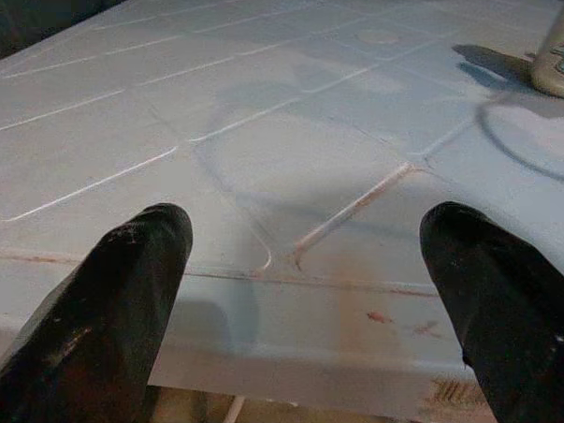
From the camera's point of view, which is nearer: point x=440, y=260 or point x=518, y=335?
Point x=518, y=335

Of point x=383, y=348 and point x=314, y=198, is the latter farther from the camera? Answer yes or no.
Yes

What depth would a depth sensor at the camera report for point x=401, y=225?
Approximately 7.3 inches

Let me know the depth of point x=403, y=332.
Approximately 5.6 inches

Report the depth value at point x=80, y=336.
Approximately 2.3 inches

